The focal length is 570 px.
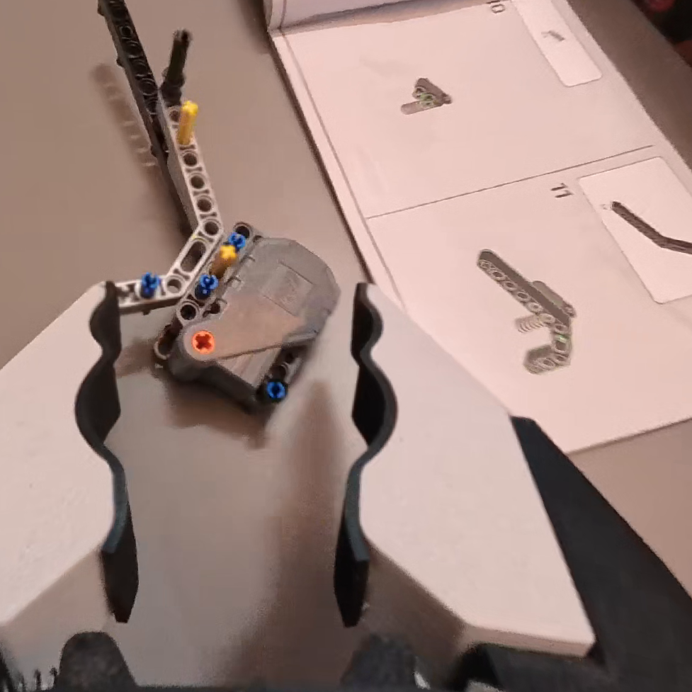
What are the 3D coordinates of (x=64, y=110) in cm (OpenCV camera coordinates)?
(-11.5, -9.6, 21.2)

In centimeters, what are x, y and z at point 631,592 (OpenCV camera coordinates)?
(3.1, 2.8, 7.3)

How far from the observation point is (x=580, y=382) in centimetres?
19.7

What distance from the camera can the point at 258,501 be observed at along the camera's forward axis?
167 mm

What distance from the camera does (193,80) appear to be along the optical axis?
0.744 ft

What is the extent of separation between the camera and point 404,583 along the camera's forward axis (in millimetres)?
70

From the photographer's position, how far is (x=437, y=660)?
0.070 m

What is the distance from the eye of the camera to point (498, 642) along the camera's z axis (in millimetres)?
66

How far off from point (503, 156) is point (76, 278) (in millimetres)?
164

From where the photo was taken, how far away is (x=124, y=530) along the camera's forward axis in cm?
6.9

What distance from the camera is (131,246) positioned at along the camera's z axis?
193 millimetres

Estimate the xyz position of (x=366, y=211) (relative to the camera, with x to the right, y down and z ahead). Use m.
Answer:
(0.004, -0.049, 0.211)

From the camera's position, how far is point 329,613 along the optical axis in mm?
158
